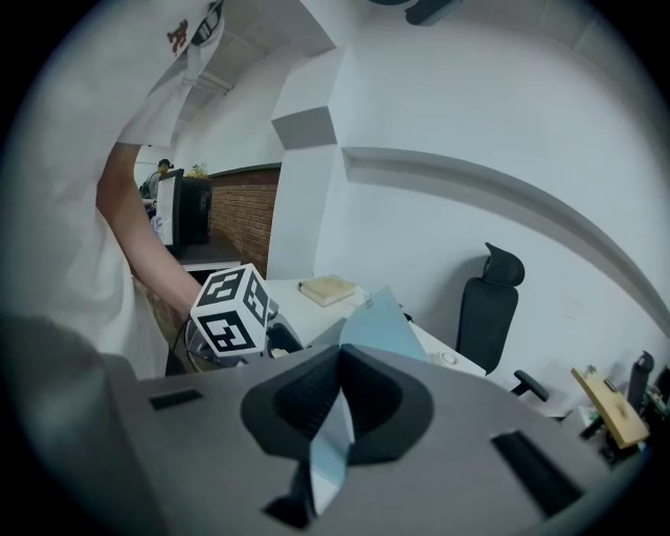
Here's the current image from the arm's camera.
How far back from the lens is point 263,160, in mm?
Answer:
1027 millimeters
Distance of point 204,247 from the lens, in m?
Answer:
0.937 meters
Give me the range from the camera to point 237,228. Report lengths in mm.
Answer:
1433 millimeters
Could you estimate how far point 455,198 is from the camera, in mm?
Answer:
679 millimeters
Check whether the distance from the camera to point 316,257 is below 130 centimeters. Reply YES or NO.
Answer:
YES
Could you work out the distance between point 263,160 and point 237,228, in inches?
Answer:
29.8 inches
